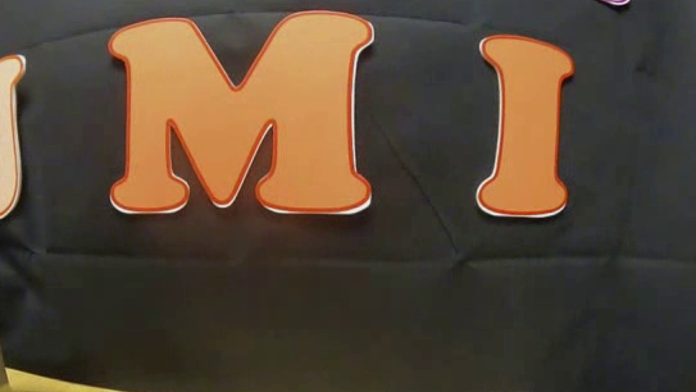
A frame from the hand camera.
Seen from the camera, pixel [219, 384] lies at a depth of 0.602 meters.
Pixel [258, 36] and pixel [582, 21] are 0.557 meters apart.
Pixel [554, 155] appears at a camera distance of 0.595 meters.
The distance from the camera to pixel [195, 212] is 0.556 meters.
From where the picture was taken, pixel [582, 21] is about 0.580 meters away.
